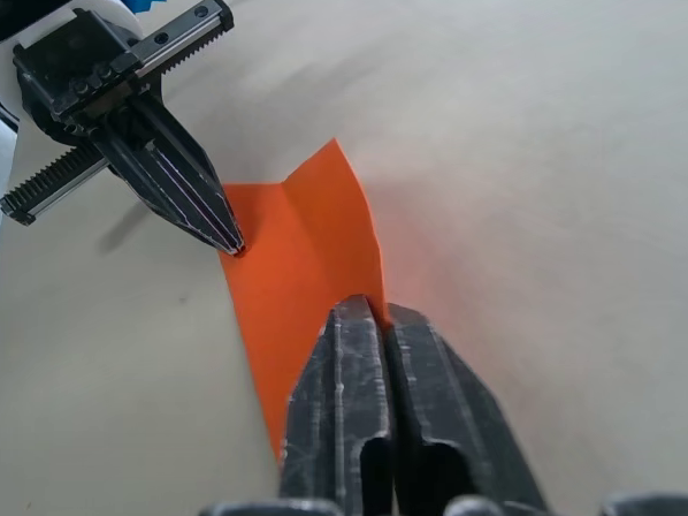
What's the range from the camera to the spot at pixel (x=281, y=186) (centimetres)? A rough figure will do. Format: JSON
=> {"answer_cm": 18}
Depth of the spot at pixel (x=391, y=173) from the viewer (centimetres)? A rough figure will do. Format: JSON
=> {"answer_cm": 16}
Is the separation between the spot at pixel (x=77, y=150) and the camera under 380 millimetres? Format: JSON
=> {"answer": true}
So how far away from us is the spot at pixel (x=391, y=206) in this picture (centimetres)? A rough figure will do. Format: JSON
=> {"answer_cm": 16}
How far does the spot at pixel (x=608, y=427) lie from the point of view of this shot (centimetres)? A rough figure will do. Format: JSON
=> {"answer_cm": 10}
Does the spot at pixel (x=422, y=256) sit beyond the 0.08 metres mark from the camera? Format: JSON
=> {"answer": true}
